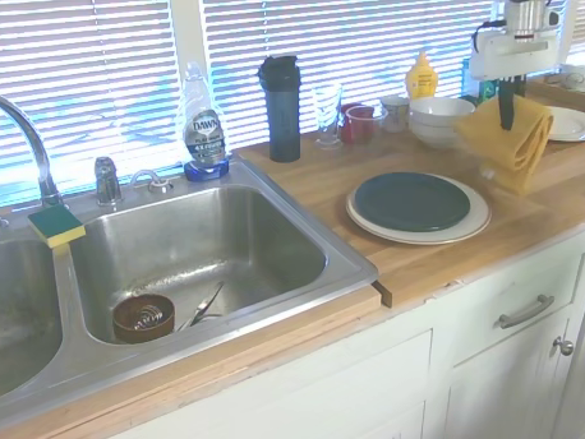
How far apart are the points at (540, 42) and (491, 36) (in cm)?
13.2
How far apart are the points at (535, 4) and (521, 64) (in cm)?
10.4
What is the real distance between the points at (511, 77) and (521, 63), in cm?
2.9
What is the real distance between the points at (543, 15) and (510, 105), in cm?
15.9
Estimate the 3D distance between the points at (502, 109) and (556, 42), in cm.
15.2
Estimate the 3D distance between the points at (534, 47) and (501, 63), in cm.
8.9
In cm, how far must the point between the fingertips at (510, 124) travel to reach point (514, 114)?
2.5
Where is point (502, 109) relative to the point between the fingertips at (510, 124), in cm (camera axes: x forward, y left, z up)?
-0.9, 1.8, 2.8
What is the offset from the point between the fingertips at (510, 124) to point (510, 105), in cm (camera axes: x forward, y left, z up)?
-2.8, 1.1, 3.2
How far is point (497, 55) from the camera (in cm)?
86.3
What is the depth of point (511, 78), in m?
0.904
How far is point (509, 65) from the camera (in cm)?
88.3
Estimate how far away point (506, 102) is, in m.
0.926
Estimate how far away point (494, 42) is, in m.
0.852
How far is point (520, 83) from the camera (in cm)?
91.9
